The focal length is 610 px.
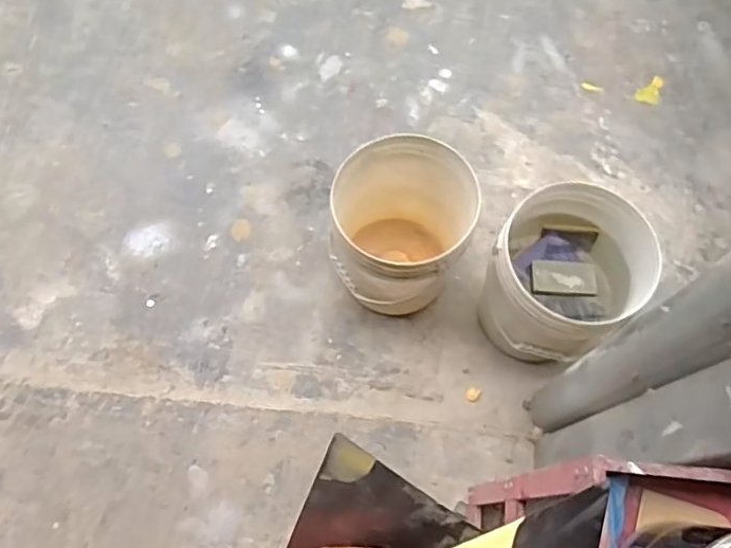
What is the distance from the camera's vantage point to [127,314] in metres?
1.508

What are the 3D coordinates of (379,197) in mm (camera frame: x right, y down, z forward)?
(33, -185, 1480)

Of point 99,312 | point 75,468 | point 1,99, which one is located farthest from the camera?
point 1,99

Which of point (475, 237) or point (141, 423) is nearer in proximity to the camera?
point (141, 423)

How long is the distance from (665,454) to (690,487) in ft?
0.239

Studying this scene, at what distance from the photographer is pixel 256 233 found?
1.586 m

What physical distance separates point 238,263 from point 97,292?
36.3cm

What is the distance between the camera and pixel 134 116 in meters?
1.680

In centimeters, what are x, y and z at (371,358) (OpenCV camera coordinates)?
(1.5, 20.3, 148.1)

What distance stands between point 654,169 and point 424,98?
0.637m

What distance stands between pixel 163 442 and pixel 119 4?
1272 millimetres

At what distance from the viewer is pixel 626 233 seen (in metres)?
1.177

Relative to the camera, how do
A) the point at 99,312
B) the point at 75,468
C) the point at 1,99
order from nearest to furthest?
the point at 75,468
the point at 99,312
the point at 1,99

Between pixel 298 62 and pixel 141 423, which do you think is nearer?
pixel 141 423

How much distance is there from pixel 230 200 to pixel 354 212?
13.75 inches

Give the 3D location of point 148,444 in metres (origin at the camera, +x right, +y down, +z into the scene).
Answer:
(-0.497, 0.391, 1.389)

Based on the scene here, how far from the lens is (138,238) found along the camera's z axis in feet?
5.177

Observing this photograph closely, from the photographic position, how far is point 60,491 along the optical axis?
134.6cm

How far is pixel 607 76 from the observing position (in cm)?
171.5

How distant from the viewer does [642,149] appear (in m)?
1.656

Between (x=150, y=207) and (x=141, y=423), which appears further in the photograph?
(x=150, y=207)

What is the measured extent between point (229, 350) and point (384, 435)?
424mm

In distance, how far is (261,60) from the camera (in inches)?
68.52
